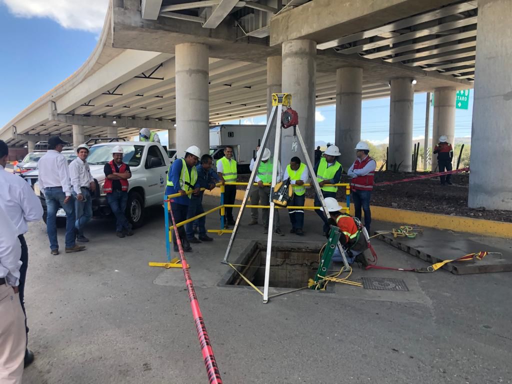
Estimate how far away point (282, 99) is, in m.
5.195
